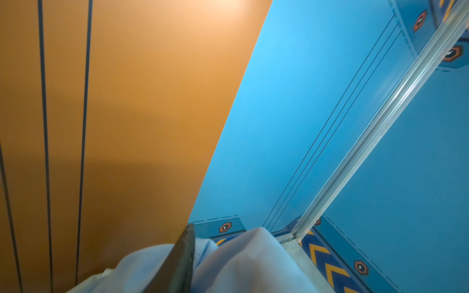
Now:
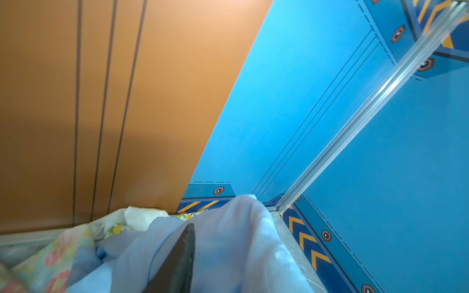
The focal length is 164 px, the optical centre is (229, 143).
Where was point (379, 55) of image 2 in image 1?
[400, 47]
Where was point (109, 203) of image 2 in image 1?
[78, 267]
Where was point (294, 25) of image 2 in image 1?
[308, 11]
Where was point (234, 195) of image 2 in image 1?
[243, 229]
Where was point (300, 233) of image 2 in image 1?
[327, 264]
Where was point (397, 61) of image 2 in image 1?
[418, 53]
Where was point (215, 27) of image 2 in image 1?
[206, 15]
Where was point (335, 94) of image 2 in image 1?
[353, 97]
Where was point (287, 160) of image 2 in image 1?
[303, 178]
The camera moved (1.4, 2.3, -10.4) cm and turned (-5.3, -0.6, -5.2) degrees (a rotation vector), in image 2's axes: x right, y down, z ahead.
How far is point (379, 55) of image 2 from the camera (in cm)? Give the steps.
In image 1: (400, 47)
Lens distortion: small, but non-square pixels can throw off triangulation
Estimated depth ≈ 52.5 cm
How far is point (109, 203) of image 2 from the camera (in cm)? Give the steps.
In image 1: (78, 267)
Lens distortion: small, but non-square pixels can throw off triangulation
Estimated depth ≈ 45.4 cm
